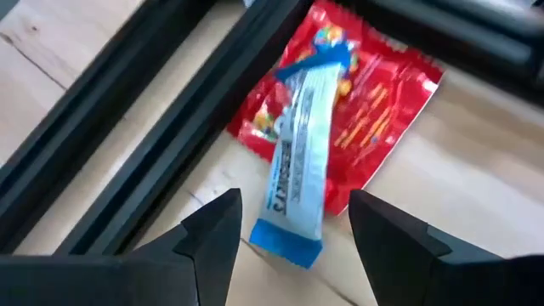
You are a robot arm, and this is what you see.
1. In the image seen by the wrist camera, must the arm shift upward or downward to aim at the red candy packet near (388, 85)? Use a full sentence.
Judging by the wrist camera, the tool tip reaches alignment with the red candy packet near (388, 85) by moving up.
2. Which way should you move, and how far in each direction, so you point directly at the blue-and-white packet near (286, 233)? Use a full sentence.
Lining up the fingers on the blue-and-white packet near (286, 233) means moving them 0.5 cm to the left and 1.5 cm down.
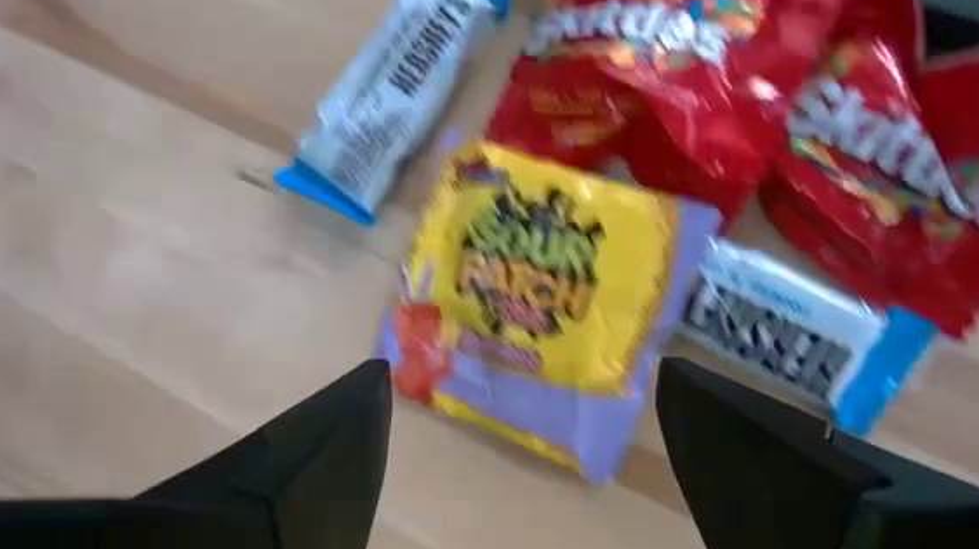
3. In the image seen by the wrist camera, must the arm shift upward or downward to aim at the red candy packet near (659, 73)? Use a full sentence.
Judging by the wrist camera, the tool tip reaches alignment with the red candy packet near (659, 73) by moving up.
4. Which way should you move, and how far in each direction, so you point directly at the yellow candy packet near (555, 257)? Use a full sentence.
Lining up the fingers on the yellow candy packet near (555, 257) means moving them 1.0 cm to the right and 0.8 cm up.
